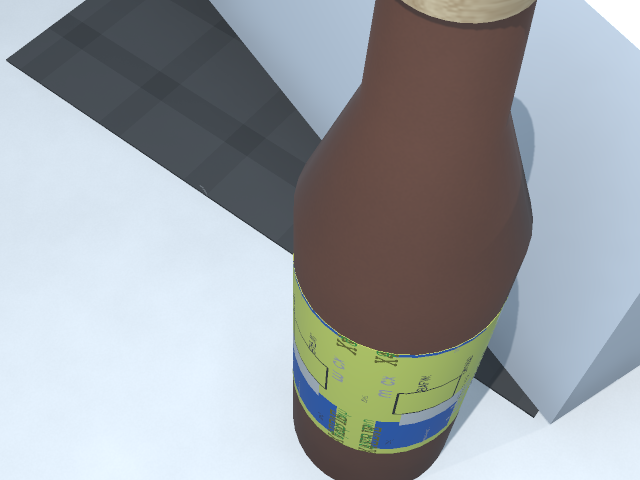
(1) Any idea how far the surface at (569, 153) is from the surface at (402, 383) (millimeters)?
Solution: 80 mm
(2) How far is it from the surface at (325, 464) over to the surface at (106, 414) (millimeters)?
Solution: 86 mm
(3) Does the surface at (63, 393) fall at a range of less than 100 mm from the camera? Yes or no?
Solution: No
